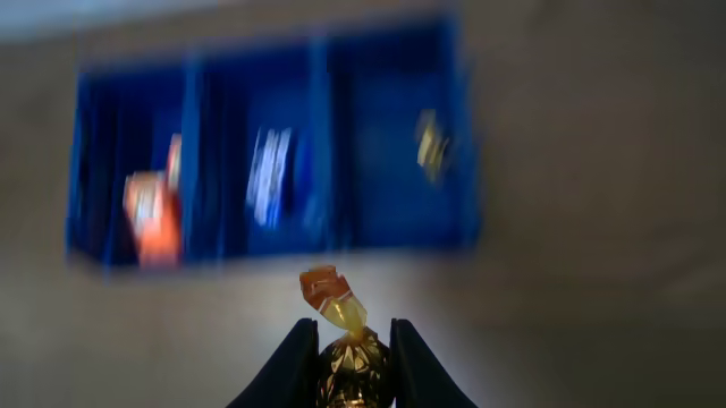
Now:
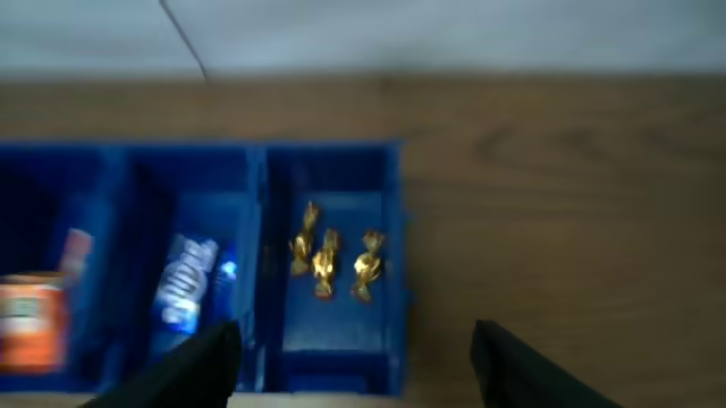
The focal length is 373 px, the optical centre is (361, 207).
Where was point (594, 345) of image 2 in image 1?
[672, 196]
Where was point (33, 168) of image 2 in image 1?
[127, 81]
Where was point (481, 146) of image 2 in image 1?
[542, 11]
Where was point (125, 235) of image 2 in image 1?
[214, 127]
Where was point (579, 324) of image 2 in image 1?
[654, 178]
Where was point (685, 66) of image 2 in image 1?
out of view
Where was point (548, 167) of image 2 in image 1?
[619, 22]
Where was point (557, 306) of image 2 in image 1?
[630, 163]
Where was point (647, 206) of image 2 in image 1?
out of view
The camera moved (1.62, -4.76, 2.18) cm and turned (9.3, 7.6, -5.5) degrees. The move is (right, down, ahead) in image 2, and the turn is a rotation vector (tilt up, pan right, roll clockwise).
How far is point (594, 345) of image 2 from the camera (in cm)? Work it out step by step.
In image 1: (672, 196)
Lens distortion: small
With the camera's turn undone = (672, 196) rotated by (-9.3, -7.6, 5.5) degrees = (597, 280)
Disparity in y = 280 - 345 = -65 px
Pixels from centre = 280 - 207 = 73 px
Depth = (focal length * move down - pixels from centre * move ahead) / disparity = (373 * (-4.76) - 73 * 2.18) / (-65) = (-1775.48 - 159.14) / (-65) = -1934.62 / (-65) = 29.8 cm
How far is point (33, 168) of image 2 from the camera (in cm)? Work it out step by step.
In image 1: (127, 81)
Lens distortion: small
With the camera's turn undone = (127, 81) rotated by (-9.3, -7.6, 5.5) degrees = (77, 112)
Disparity in y = 112 - 168 = -56 px
Pixels from centre = 112 - 207 = -95 px
Depth = (focal length * move down - pixels from centre * move ahead) / disparity = (373 * (-4.76) - (-95) * 2.18) / (-56) = (-1775.48 - (-207.1)) / (-56) = -1568.38 / (-56) = 28.0 cm
